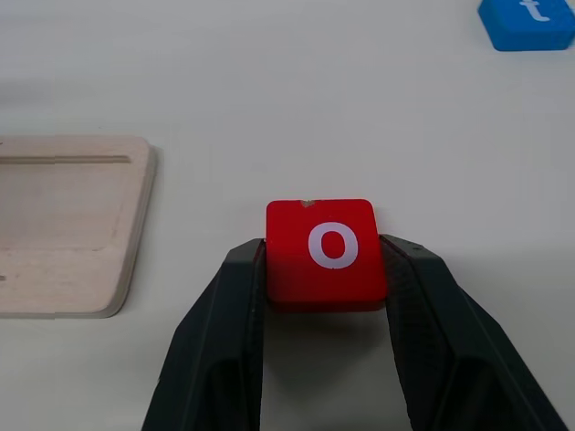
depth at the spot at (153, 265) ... 0.111 metres
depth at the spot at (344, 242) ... 0.095 metres
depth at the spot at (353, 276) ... 0.091 metres
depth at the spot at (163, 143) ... 0.134 metres
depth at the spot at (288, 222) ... 0.098 metres
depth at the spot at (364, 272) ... 0.091 metres
